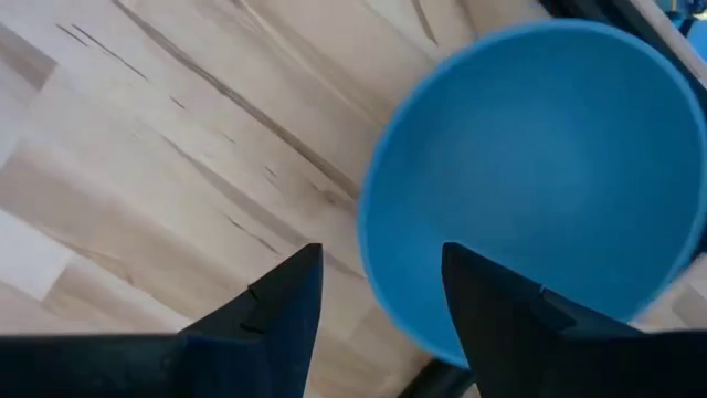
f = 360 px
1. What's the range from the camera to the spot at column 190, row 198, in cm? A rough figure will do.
Roughly 20 cm.
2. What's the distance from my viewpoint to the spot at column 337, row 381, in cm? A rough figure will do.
That's 24 cm.
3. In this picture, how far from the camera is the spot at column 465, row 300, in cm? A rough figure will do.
Close to 9 cm.
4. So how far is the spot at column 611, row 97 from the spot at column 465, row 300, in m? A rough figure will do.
~0.13 m
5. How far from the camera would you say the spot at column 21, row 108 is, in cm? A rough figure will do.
About 18 cm.
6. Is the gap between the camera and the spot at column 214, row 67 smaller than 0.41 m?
yes
